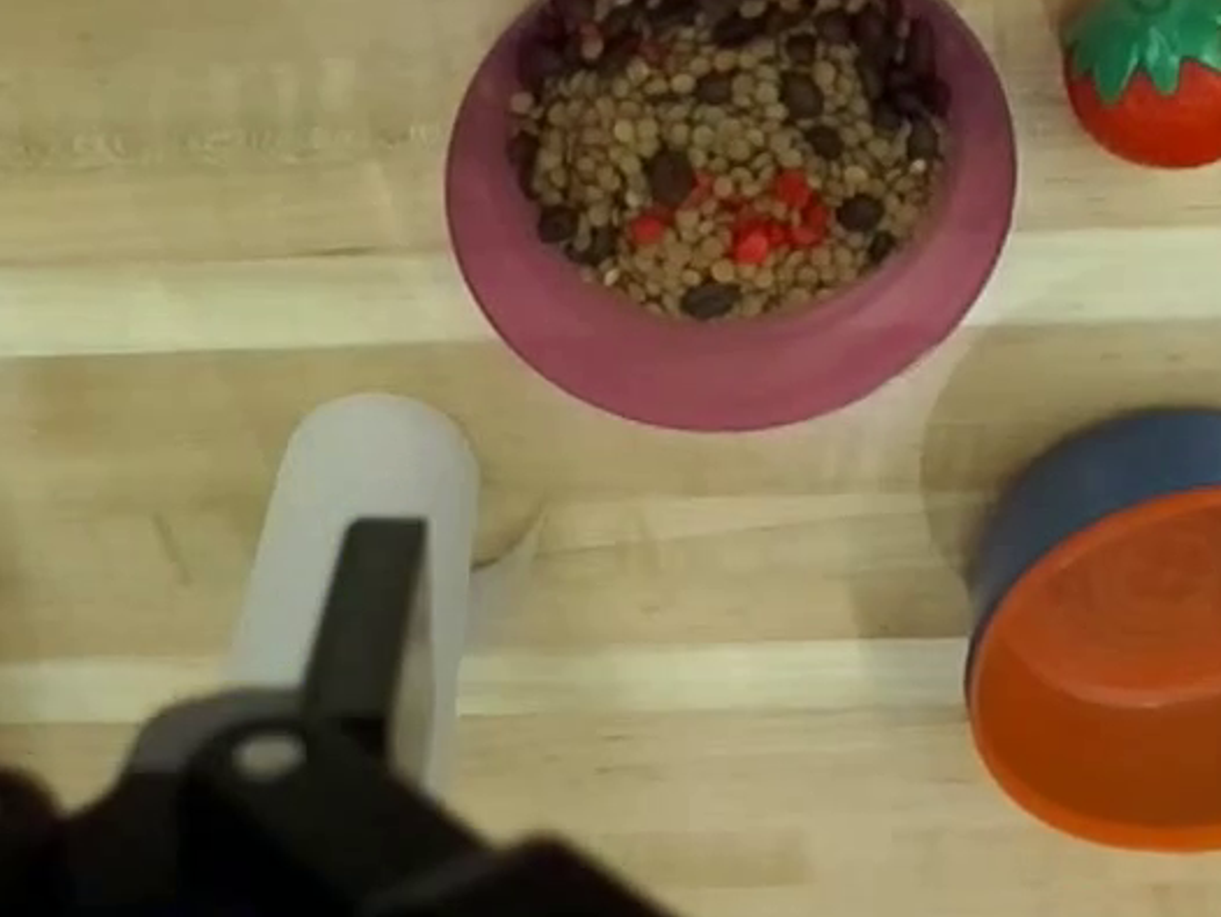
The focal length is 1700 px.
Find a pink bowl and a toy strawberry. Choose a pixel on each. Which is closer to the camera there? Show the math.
Pink bowl: at (739, 367), depth: about 39.9 cm
Toy strawberry: at (1198, 89), depth: about 34.6 cm
Comparison: 34.6 < 39.9
Answer: toy strawberry
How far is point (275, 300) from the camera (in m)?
0.427
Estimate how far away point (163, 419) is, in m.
0.449
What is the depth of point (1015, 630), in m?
0.461
